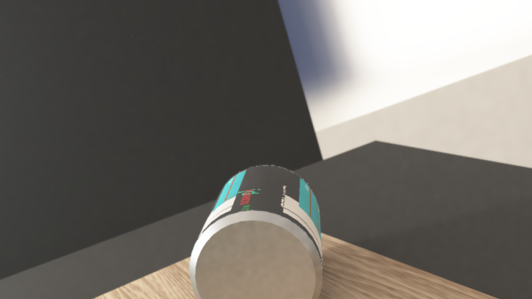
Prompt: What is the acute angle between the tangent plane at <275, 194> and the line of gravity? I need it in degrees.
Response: About 60 degrees.

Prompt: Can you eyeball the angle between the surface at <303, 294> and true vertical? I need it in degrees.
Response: About 0 degrees.

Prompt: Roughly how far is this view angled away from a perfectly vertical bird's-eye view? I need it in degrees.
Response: About 79 degrees.

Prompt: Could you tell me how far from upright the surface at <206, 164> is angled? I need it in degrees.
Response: About 0 degrees.

